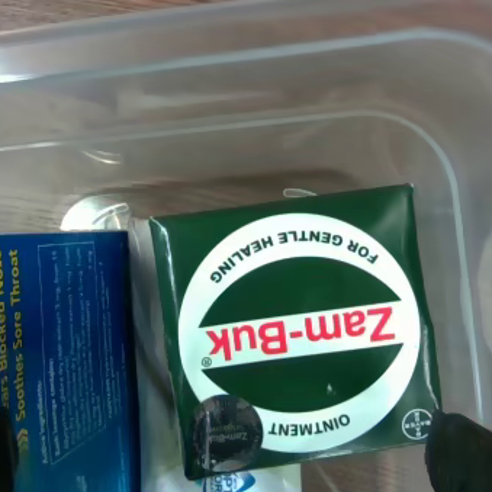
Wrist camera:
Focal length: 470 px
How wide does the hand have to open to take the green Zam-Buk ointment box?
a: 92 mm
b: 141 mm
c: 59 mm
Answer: c
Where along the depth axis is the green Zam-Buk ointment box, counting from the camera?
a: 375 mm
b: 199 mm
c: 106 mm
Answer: c
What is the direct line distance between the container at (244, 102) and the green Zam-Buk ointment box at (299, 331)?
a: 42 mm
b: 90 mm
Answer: b
